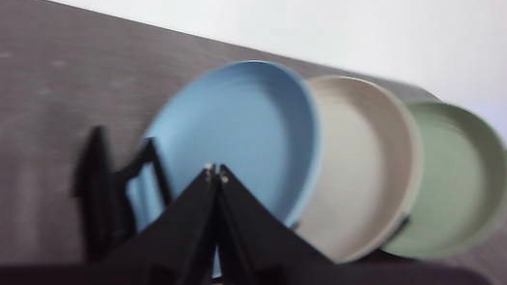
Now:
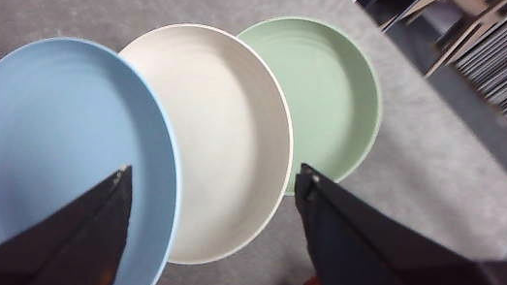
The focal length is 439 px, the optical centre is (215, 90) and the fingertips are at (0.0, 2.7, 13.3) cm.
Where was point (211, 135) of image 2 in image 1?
[344, 171]
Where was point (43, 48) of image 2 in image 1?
[230, 70]
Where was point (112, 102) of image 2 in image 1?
[274, 119]
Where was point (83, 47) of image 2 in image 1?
[262, 68]
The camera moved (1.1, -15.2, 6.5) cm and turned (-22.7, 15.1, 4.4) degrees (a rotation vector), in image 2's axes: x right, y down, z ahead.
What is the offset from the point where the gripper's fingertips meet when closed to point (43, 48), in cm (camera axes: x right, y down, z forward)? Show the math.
Same point in image 1: (230, 70)
Lens distortion: small
Without the rotation = (230, 70) rotated by (22.7, -15.1, -4.4) degrees = (97, -118)
Parallax in y = -118 − 48 = -166 px
Pixels from centre = -118 − 90 = -208 px
Depth = (focal length × move down − pixels from centre × move ahead) ÷ parallax = (439 × (-15.2) − (-208) × 6.5) ÷ (-166) = (-6672.8 − (-1352)) ÷ (-166) = -5320.8 ÷ (-166) = 32.1 cm
Right of the camera = (x − centre x) × depth ÷ focal length = (43 − 215) × 32.1 ÷ 439 = -12.6 cm
Down from the camera = (y − centre y) × depth ÷ focal length = (48 − 90) × 32.1 ÷ 439 = -3.1 cm
From the fingertips = (right, down, depth) − fingertips = (-12.6, -3.1, 32.1) − (0.0, 2.7, 13.3) = (-12.6, -5.8, 18.8) cm
Is that point where the fingertips would close? no
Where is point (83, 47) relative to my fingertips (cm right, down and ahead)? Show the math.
Same point in image 1: (262, 68)
Lens distortion: small
Without the rotation = (262, 68) rotated by (22.7, -15.1, -4.4) degrees = (133, -121)
Parallax in y = -121 − 47 = -168 px
Pixels from centre = -121 − 90 = -211 px
Depth = (focal length × move down − pixels from centre × move ahead) ÷ parallax = (439 × (-15.2) − (-211) × 6.5) ÷ (-168) = (-6672.8 − (-1371.5)) ÷ (-168) = -5301.3 ÷ (-168) = 31.6 cm
Right of the camera = (x − centre x) × depth ÷ focal length = (83 − 215) × 31.6 ÷ 439 = -9.5 cm
Down from the camera = (y − centre y) × depth ÷ focal length = (47 − 90) × 31.6 ÷ 439 = -3.1 cm
From the fingertips = (right, down, depth) − fingertips = (-9.5, -3.1, 31.6) − (0.0, 2.7, 13.3) = (-9.5, -5.8, 18.3) cm
Is that point where the fingertips would close? no
